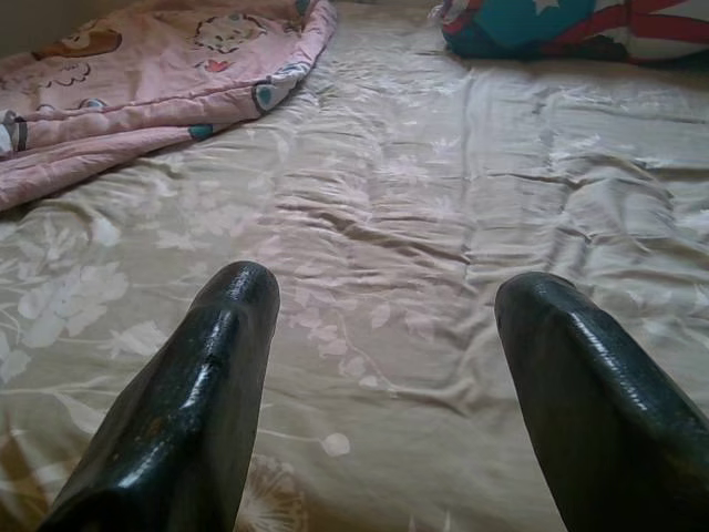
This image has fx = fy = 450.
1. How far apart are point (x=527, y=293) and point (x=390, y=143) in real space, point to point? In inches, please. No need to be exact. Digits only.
27
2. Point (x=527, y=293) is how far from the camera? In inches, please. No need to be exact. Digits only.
4
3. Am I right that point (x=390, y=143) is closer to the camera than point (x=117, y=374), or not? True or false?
false
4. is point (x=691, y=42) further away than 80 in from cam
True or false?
false
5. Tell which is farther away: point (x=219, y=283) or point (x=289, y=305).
point (x=289, y=305)
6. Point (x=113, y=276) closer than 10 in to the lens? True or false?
false
